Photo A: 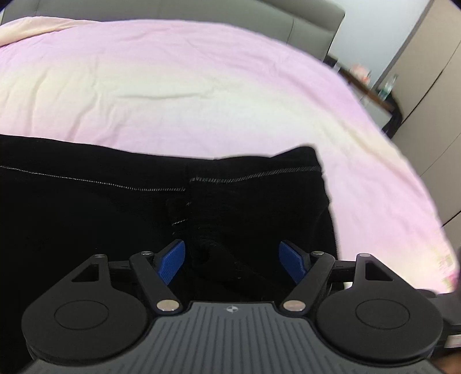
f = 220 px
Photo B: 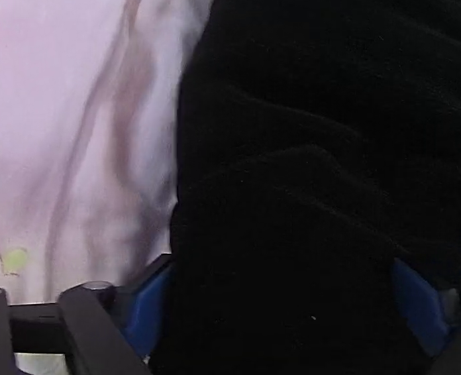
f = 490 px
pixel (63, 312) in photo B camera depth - 0.091 m.
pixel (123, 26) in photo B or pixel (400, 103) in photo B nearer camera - Pixel (400, 103) in photo B.
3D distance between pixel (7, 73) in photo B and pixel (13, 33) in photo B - 0.021 m.
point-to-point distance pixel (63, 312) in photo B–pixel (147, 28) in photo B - 0.181 m.
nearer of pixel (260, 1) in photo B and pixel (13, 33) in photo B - Pixel (260, 1) in photo B.
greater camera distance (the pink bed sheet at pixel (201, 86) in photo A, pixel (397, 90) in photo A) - Pixel (397, 90) in photo A.
